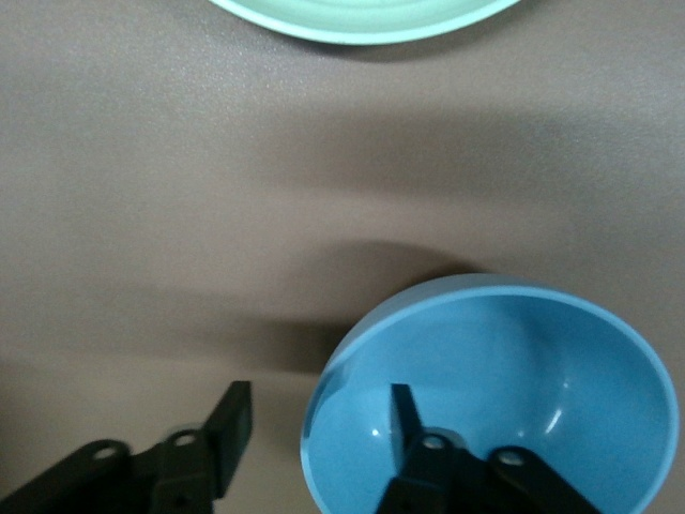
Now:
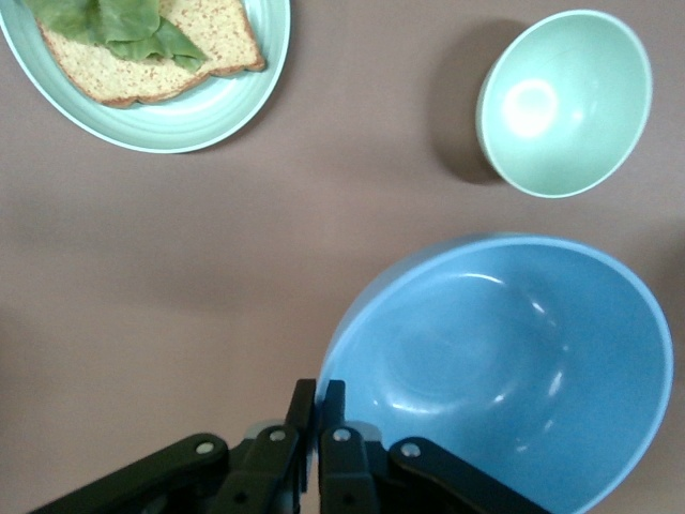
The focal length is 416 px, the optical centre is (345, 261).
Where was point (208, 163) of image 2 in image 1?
[452, 81]
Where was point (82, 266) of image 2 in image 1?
[194, 307]
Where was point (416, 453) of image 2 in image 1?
on the gripper
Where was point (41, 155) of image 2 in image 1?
[113, 89]
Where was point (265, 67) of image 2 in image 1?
out of view
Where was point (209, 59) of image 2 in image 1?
out of view
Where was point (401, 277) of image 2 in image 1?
moved
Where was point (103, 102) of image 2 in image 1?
out of view
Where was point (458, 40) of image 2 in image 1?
out of view
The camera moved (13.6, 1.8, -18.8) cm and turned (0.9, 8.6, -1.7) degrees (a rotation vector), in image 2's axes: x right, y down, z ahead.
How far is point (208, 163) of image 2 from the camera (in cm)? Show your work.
In image 1: (452, 81)
Lens distortion: small
Without the rotation = (452, 81) rotated by (-0.9, -8.6, 1.7) degrees = (392, 96)
Disparity in x = 392 - 208 = 184 px
Pixels from centre = 392 - 345 = 47 px
Depth = (focal length * move right - pixels from centre * move ahead) / disparity = (416 * 13.6 - 47 * (-18.8)) / 184 = (5657.6 - (-883.6)) / 184 = 6541.2 / 184 = 35.5 cm
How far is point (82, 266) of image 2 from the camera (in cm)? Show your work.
In image 1: (194, 307)
Lens distortion: small
Without the rotation = (194, 307) rotated by (-0.9, -8.6, 1.7) degrees = (117, 311)
Disparity in y = 311 - 266 = 45 px
Pixels from centre = 311 - 261 = 50 px
Depth = (focal length * move down - pixels from centre * move ahead) / disparity = (416 * 1.8 - 50 * (-18.8)) / 45 = (748.8 - (-940)) / 45 = 1688.8 / 45 = 37.5 cm
